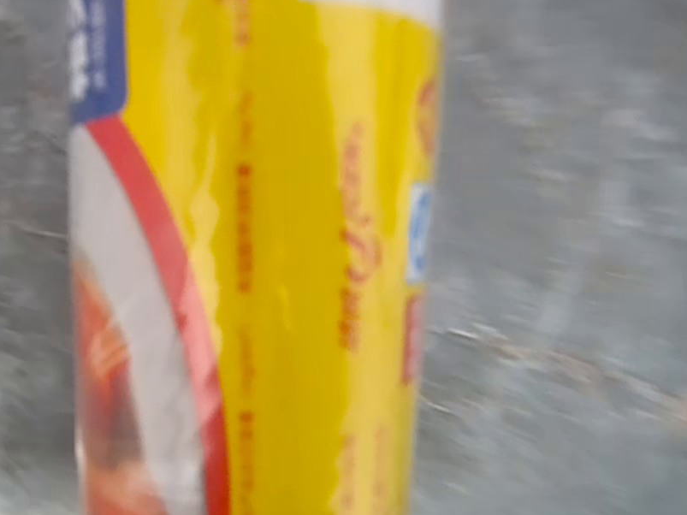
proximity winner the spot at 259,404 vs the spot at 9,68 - The spot at 259,404
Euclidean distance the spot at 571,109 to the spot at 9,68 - 5.3 inches
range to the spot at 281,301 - 2.1 inches
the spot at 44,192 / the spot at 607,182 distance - 5.6 inches
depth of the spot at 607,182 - 6.8 inches
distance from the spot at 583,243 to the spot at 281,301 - 5.3 inches
